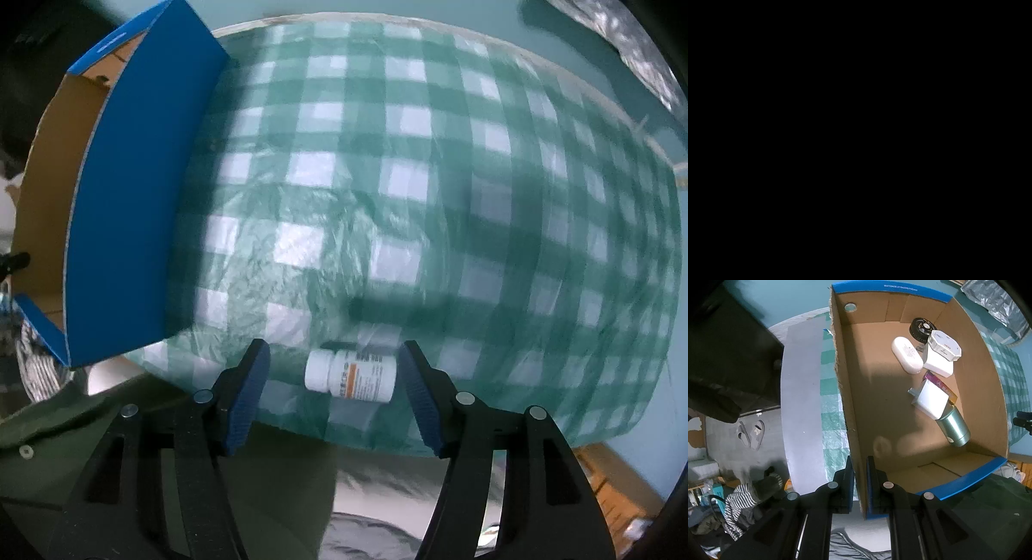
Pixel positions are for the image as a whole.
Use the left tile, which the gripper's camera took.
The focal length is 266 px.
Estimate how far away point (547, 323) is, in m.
0.166
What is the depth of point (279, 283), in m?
0.193
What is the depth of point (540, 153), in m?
0.157
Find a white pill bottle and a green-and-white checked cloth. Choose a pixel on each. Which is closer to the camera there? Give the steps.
White pill bottle: pixel (350, 374), depth ≈ 15.6 cm
Green-and-white checked cloth: pixel (430, 194), depth ≈ 17.7 cm
Compare the depths: 15.6 < 17.7
Answer: white pill bottle
